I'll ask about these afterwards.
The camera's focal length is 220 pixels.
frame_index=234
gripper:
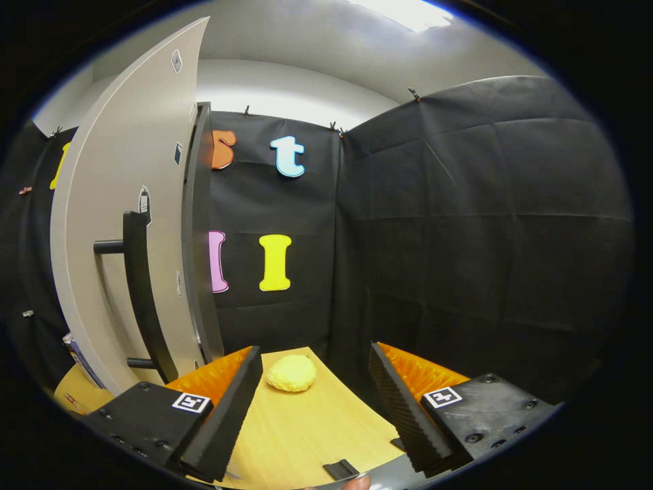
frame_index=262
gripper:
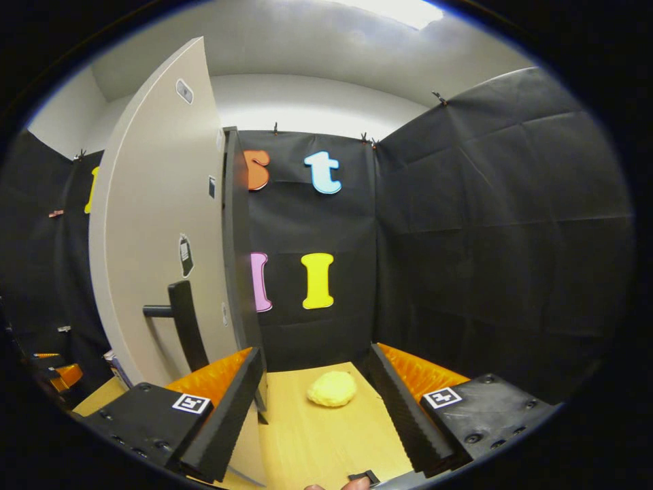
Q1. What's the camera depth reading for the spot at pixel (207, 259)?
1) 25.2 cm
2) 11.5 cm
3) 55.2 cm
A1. 1)

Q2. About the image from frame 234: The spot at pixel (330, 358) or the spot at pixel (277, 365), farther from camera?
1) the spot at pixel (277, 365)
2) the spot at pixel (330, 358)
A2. 2)

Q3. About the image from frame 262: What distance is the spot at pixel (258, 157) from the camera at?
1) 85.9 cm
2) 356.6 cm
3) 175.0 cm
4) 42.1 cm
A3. 1)

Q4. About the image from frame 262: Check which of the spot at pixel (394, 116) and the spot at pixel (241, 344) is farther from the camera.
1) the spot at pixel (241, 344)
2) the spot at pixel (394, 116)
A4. 2)

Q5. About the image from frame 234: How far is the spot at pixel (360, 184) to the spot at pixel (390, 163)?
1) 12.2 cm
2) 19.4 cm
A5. 2)

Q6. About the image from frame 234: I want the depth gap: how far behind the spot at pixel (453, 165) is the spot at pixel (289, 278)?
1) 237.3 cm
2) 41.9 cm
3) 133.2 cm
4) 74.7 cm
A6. 2)

